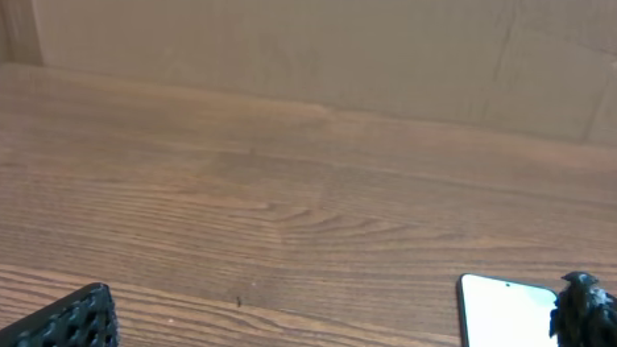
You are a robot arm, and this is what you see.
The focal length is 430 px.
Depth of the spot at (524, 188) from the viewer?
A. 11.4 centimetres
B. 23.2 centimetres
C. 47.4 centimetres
C
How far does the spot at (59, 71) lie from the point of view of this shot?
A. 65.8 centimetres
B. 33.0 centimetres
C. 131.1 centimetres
A
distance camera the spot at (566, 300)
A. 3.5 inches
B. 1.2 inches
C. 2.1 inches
A
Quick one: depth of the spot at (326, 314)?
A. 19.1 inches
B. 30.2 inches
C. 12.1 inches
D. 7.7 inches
C
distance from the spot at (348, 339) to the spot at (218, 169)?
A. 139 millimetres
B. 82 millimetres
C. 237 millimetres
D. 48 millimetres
C
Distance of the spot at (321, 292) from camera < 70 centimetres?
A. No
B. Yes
B
